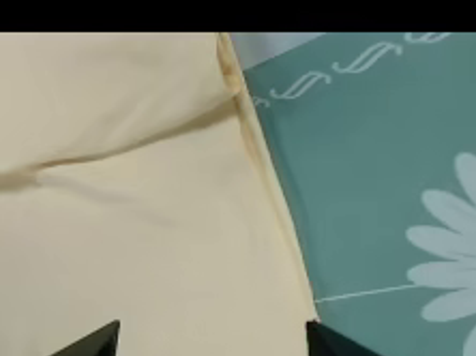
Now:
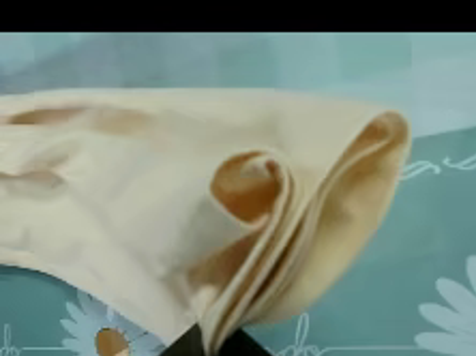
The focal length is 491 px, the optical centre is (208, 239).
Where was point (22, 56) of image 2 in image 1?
out of view
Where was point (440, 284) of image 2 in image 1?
[426, 204]
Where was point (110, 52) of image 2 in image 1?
out of view
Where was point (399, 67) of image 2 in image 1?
out of view
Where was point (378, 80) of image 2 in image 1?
out of view
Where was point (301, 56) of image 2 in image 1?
out of view
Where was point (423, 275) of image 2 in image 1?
[404, 197]
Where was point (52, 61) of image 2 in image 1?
out of view
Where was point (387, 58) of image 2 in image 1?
out of view
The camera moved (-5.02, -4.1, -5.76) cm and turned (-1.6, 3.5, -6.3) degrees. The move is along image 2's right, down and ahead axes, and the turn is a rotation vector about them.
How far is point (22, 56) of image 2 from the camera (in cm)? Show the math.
Same point in image 1: out of view, so can't triangulate
Depth ≈ 40.5 cm
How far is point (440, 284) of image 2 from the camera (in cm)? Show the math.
Same point in image 1: (426, 204)
Lens distortion: small
Corrected for the turn = (426, 204) rotated by (1.6, -3.5, 6.3) degrees = (395, 213)
Shift in y = 213 - 284 = -71 px
Pixels from centre = 213 - 239 = -26 px
Depth = (focal length * move down - pixels from centre * move ahead) / shift = (491 * (-4.1) - (-26) * (-5.76)) / (-71) = (-2013.1 - 149.76) / (-71) = -2162.86 / (-71) = 30.5 cm
